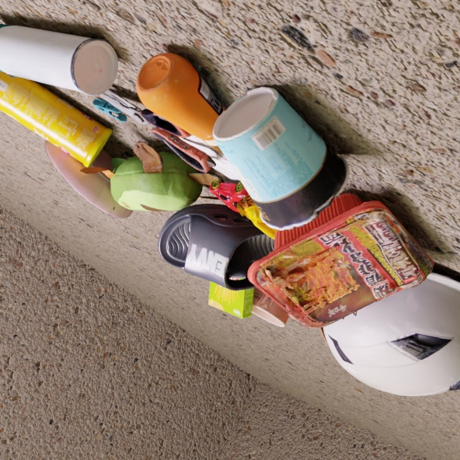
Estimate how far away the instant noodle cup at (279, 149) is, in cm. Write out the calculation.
Edges: (226, 108), (322, 210)
Real size ≈ 14.5 cm
Size in the image = √((322 - 226)² + (210 - 108)²) = 140 px
Focal length ≈ 710 px
Distance = focal length · real size / size in the image = 710 · 14.5 / 140 = 73.5 cm
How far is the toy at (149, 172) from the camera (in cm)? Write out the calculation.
Edges: (82, 170), (218, 178)
Real size ≈ 20.7 cm
Size in the image = √((218 - 82)² + (178 - 170)²) = 136 px
Distance = focal length · real size / size in the image = 710 · 20.7 / 136 = 108.1 cm
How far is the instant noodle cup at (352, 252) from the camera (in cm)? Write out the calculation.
Edges: (271, 299), (399, 221)
Real size ≈ 18.1 cm
Size in the image = √((399 - 271)² + (299 - 221)²) = 150 px
Distance = focal length · real size / size in the image = 710 · 18.1 / 150 = 85.7 cm
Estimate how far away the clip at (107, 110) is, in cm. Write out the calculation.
Edges: (93, 100), (127, 118)
Real size ≈ 5.6 cm
Size in the image = √((127 - 93)² + (118 - 100)²) = 38 px
Distance = focal length · real size / size in the image = 710 · 5.6 / 38 = 104.6 cm
